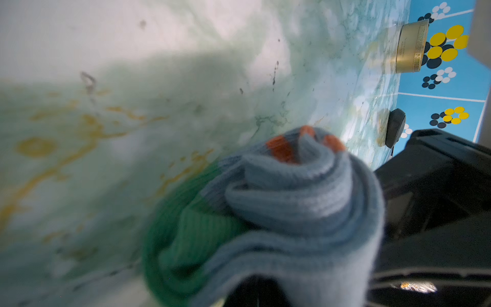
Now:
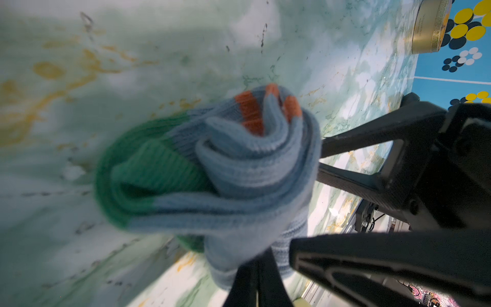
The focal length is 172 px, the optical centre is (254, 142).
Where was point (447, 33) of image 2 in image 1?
[425, 54]
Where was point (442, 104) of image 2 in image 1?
[424, 118]
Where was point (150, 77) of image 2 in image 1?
[160, 134]
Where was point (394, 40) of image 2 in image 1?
[383, 63]
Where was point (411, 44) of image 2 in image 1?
[395, 64]
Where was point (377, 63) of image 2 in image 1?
[370, 85]
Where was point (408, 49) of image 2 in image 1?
[393, 69]
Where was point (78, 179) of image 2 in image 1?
[69, 273]
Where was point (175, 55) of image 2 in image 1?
[188, 106]
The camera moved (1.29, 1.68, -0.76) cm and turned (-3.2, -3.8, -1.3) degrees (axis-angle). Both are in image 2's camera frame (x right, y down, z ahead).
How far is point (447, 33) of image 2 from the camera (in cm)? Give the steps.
In image 1: (425, 54)
Lens distortion: small, but non-square pixels can throw off triangulation
Estimated depth ≈ 42.1 cm
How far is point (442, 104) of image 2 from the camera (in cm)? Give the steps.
In image 1: (424, 118)
Lens distortion: small
Corrected for the turn = (424, 118) rotated by (3.2, 3.8, 1.3) degrees = (451, 110)
Parallax in x = 451 - 442 = 9 px, too small to triangulate
Estimated depth ≈ 48.0 cm
